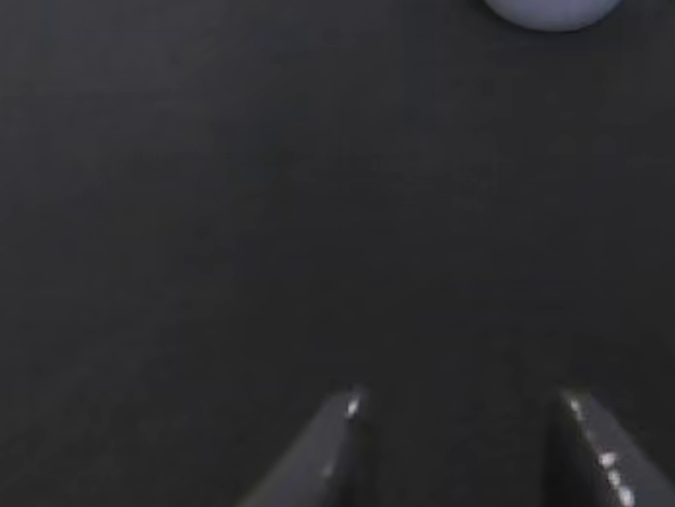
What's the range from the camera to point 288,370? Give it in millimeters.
roughly 394 mm
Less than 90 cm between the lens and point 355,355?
yes
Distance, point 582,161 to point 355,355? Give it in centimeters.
roughly 15.0 cm
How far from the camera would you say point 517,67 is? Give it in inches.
roughly 19.5 in
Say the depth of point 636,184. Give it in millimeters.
roughly 438 mm
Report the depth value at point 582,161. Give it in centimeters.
roughly 45.1 cm
